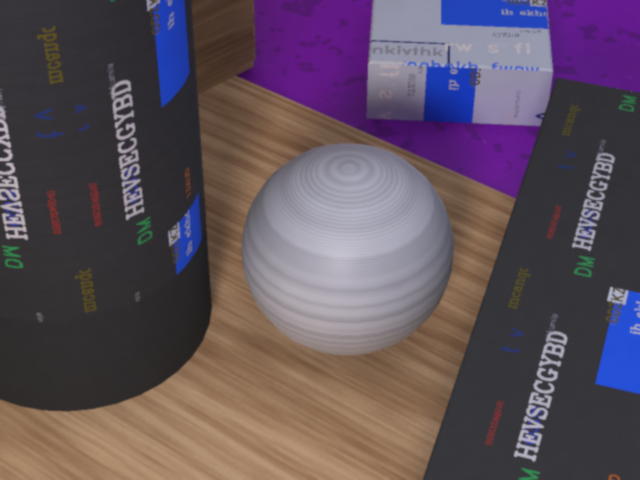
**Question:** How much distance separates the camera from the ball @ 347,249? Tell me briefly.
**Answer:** It's roughly 417 mm from the lens.

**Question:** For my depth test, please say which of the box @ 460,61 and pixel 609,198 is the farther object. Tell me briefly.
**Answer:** Probably the box @ 460,61.

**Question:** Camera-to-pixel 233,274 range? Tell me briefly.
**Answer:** Approximately 490 mm.

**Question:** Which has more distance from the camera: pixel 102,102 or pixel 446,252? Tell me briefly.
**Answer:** Pixel 446,252, it's more distant.

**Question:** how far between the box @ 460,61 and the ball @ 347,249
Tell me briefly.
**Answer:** Straight line: 148 mm.

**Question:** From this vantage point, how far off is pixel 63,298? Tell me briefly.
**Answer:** Close to 411 mm.

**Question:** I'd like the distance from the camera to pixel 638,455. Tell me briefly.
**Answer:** Somewhere near 363 mm.

